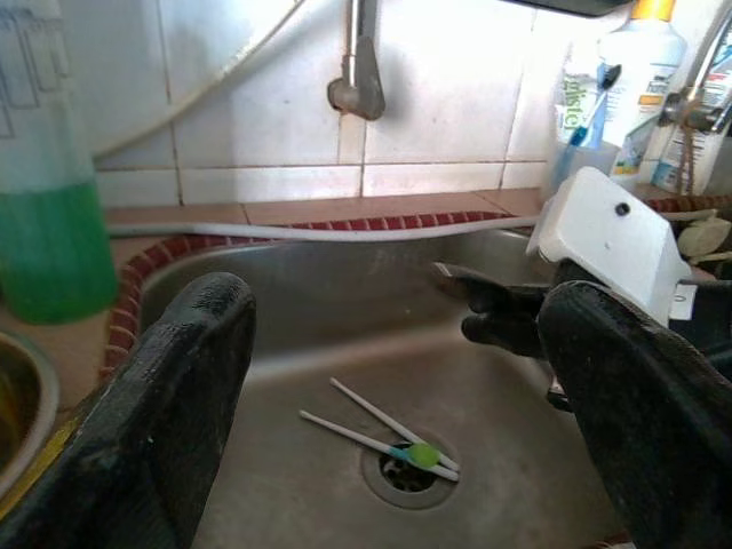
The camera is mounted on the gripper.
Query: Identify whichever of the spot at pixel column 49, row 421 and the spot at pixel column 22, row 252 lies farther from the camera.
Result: spot at pixel column 22, row 252
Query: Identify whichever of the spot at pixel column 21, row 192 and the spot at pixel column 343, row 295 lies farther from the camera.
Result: spot at pixel column 343, row 295
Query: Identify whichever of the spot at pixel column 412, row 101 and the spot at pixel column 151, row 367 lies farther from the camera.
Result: spot at pixel column 412, row 101
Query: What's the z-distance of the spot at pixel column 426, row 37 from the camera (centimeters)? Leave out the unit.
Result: 47.7
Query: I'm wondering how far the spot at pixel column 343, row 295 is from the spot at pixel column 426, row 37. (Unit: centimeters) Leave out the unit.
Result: 28.2
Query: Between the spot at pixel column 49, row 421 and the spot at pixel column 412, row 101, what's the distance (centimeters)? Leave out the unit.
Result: 44.3
